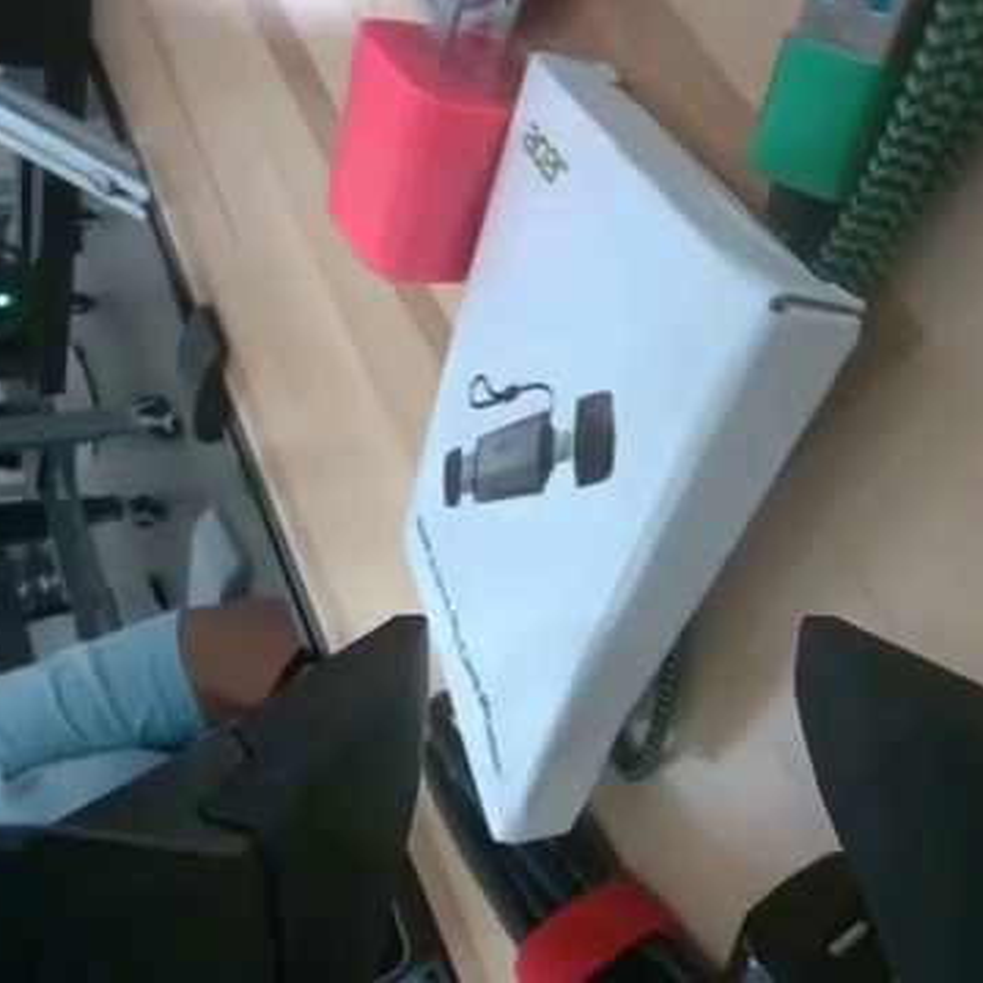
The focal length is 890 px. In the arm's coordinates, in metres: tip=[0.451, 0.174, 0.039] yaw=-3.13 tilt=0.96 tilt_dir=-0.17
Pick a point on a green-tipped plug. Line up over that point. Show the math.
Green-tipped plug: pixel (827, 102)
Going straight down, the gripper lands at: (852, 579)
Gap right in the picture ≈ 0.005 m (measured in the arm's xy plane; from this camera angle, the point appears left of the landing spot)
Gap up in the picture ≈ 0.065 m
Picture right, in the arm's axes = (cos(yaw), sin(yaw)) = (cos(-3.13), sin(-3.13)) = (-1.000, -0.012)
Picture up, in the arm's axes = (-sin(yaw), cos(yaw)) = (0.012, -1.000)
Move = gap right × picture right + gap up × picture up = 0.005 × (-1.000, -0.012) + 0.065 × (0.012, -1.000) = (-0.004, -0.065) m
Goal = tip + move = (0.451, 0.174) + (-0.004, -0.065) = (0.447, 0.109) m
Length of the move = √((-0.004)² + (-0.065)²) = 0.065 m
Lined up already (within 0.02 m)? 0.065 ≥ 0.02, so no
